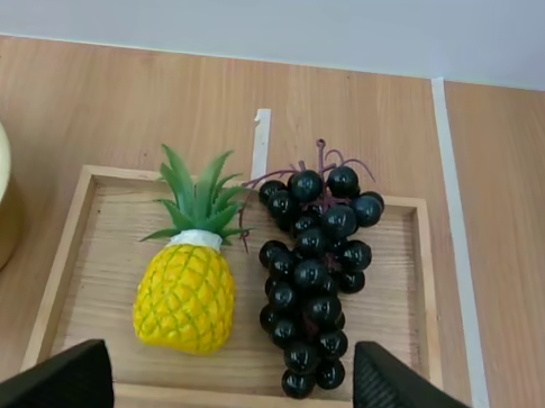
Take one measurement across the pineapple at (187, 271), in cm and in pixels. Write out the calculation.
True size ~ 11.2 cm
Edge pixels: (178, 350), (199, 178)
Size in the image = sqrt((199 - 178)**2 + (350 - 178)**2) = 173 px
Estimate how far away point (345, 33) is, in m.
0.383
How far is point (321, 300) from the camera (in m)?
0.263
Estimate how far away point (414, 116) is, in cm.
40.0
